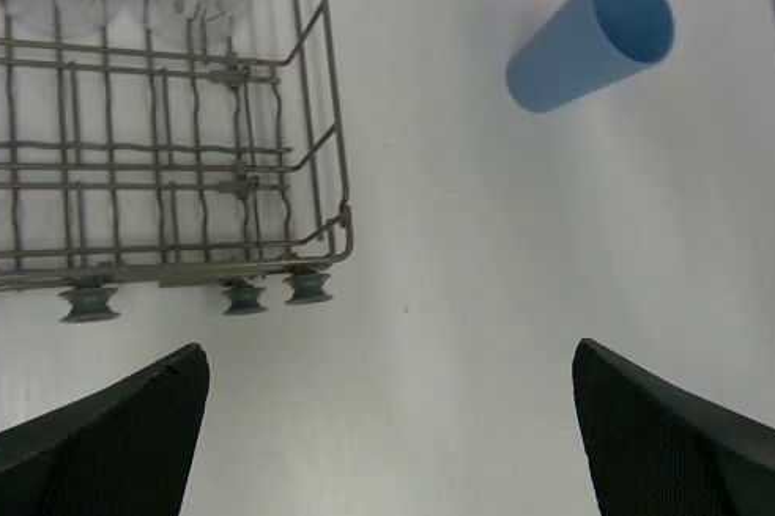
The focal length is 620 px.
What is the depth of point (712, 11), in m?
0.710
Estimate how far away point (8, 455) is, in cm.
8.2
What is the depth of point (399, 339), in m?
0.484
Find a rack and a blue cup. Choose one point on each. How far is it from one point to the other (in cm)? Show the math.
Rack: at (111, 158), depth ~ 41.4 cm
Blue cup: at (588, 63), depth ~ 47.9 cm
Difference across the image ~ 35.3 cm
Depth difference = 47.9 - 41.4 = 6.5 cm
Total distance = sqrt(difference across the image**2 + depth difference**2) = sqrt(35.3**2 + 6.5**2) = 35.9 cm
